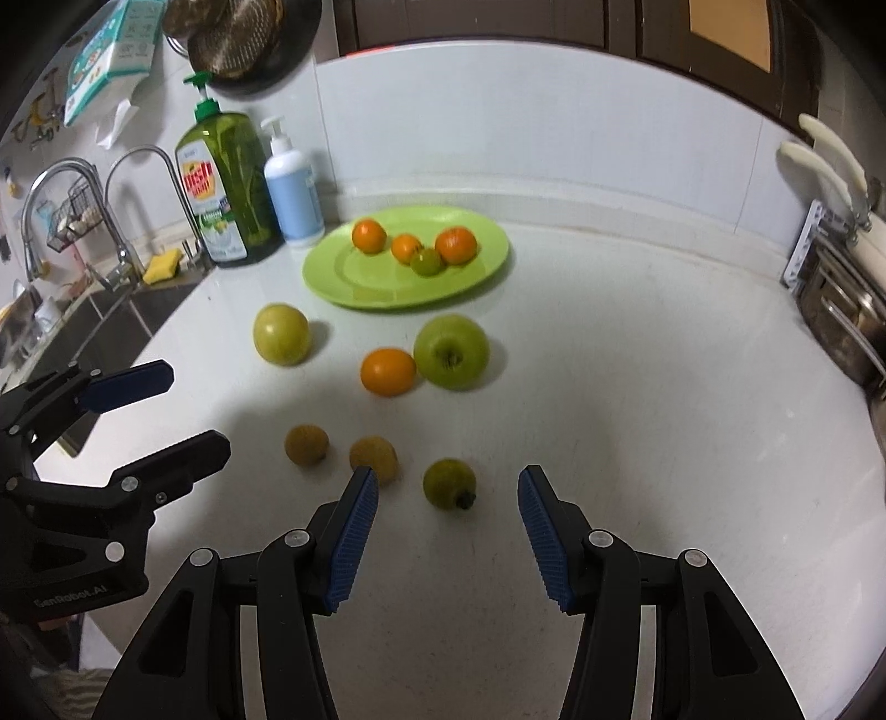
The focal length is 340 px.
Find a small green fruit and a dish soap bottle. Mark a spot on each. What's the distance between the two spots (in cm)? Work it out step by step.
Small green fruit: pixel (450, 481), depth ≈ 17.0 cm
Dish soap bottle: pixel (287, 171), depth ≈ 32.0 cm
Offset in the image plane ≈ 35.8 cm
Depth offset = 32.0 − 17.0 = 15.0 cm
Total distance = √(offset in the image plane² + depth offset²) = √(35.8² + 15.0²) = 38.8 cm
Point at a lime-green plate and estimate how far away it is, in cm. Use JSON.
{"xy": [349, 278], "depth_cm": 33.1}
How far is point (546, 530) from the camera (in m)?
0.085
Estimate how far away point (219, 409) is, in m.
0.237
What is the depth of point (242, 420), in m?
0.229
